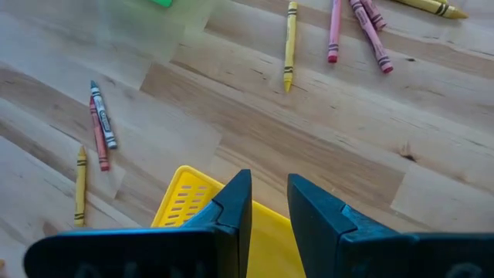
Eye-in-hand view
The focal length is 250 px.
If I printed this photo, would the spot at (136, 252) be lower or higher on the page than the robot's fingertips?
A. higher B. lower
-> B
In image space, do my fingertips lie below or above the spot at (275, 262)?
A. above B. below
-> A
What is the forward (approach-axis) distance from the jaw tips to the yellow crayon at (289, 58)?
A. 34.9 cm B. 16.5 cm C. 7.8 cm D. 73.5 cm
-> B
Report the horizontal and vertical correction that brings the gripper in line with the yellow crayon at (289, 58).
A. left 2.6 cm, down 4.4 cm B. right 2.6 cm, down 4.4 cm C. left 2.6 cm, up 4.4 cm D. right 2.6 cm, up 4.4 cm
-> D
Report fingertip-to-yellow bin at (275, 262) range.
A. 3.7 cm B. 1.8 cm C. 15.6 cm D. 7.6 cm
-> C
